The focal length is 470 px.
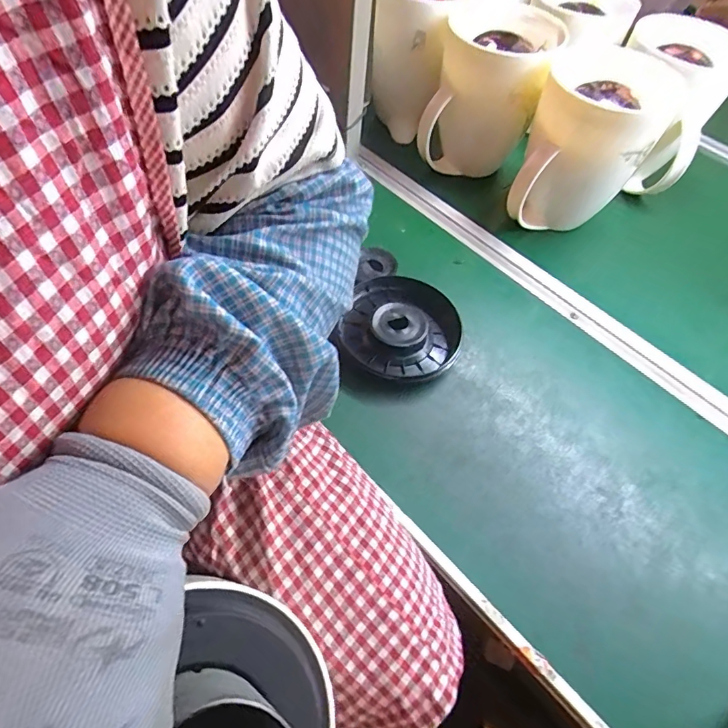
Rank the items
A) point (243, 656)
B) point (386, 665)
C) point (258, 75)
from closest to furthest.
point (258, 75), point (243, 656), point (386, 665)

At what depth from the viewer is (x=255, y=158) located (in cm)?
22.0

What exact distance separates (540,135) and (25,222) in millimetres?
534

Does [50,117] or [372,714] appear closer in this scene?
[50,117]

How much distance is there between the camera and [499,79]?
0.517 metres

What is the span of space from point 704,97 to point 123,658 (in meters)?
0.700

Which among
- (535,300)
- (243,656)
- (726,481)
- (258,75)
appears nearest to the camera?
(258,75)

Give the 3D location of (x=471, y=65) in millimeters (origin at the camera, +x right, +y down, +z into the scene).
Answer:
(122, -339, 533)

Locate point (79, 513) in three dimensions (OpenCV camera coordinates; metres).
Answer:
(-0.100, 0.053, 0.166)

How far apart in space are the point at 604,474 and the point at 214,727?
38.8 cm

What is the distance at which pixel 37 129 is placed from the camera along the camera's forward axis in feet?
0.493

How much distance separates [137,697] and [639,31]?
0.825 m

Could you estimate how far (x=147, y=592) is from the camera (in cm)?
16.5

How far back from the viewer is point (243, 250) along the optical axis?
0.242 metres

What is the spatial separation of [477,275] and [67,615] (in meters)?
0.535

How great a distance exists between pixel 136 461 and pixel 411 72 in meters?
0.653

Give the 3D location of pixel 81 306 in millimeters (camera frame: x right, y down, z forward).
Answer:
(-108, -22, 179)

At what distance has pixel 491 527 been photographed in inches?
16.99

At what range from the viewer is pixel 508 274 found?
590 mm

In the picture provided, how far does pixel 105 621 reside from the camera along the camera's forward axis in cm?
14.9

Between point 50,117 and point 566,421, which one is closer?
point 50,117

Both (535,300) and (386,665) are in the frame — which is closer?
(386,665)

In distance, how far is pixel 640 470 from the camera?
1.513 feet
